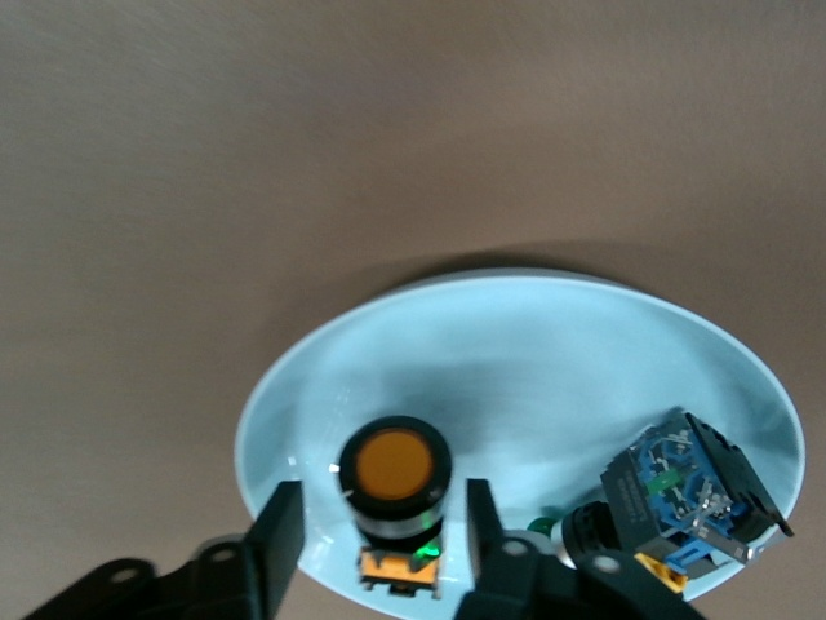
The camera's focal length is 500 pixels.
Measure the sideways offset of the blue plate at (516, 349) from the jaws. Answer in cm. For the blue plate at (516, 349): 4.1 centimetres right.
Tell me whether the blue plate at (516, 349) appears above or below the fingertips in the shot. The blue plate at (516, 349) appears above the fingertips in the shot.
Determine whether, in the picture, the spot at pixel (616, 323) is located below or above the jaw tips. In the picture, the spot at pixel (616, 323) is above the jaw tips.
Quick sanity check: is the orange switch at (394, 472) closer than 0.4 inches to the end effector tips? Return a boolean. False
